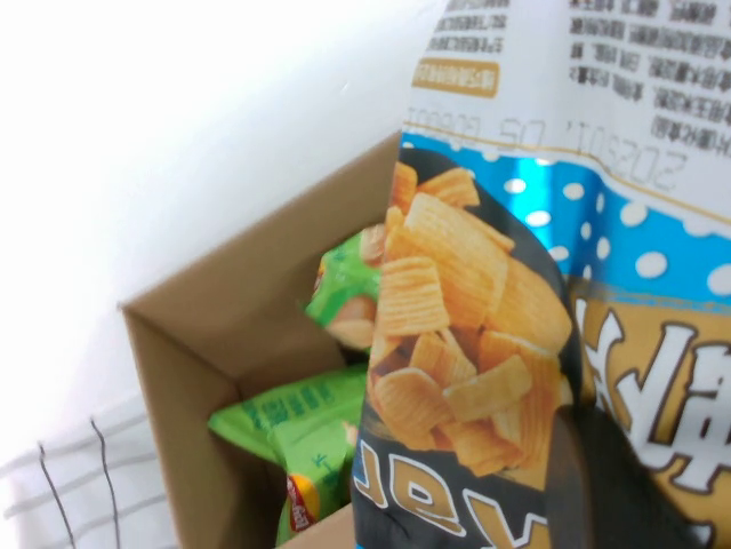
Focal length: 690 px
Depth comparison of pixel column 244, row 118 and pixel column 129, row 460: the farther is pixel column 129, row 460.
Measured from the camera, pixel column 112, row 260 is 48.9cm away.
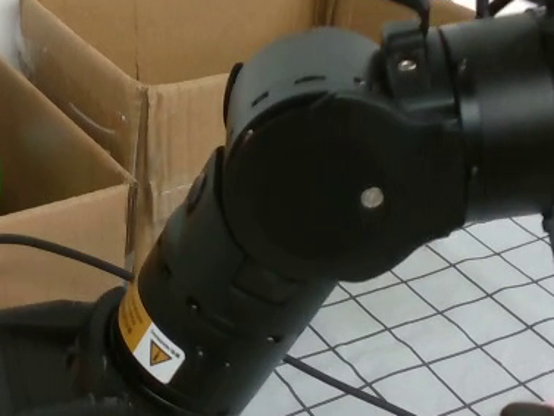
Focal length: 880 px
Depth comparison of pixel column 5, row 59 and pixel column 462, row 121: the farther is pixel column 5, row 59.
Measured from the camera, pixel column 213, row 188 is 24.9cm away.
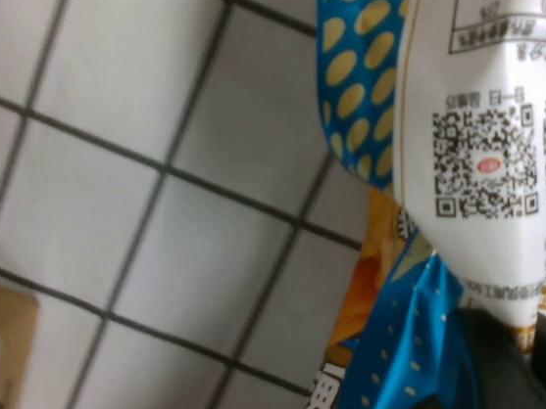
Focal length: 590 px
Measured from the camera, pixel column 182, row 228 is 17.2cm away.
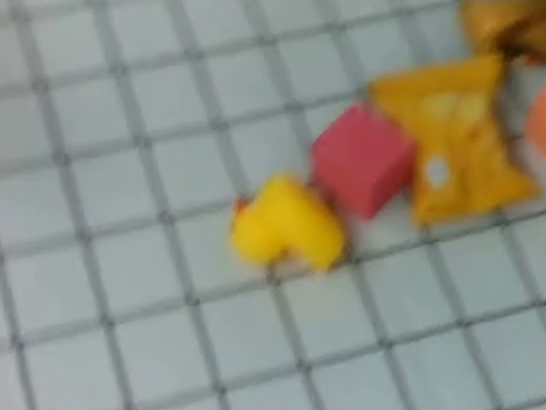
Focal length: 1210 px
Measured from the camera, pixel column 27, row 229 is 58.9cm away.
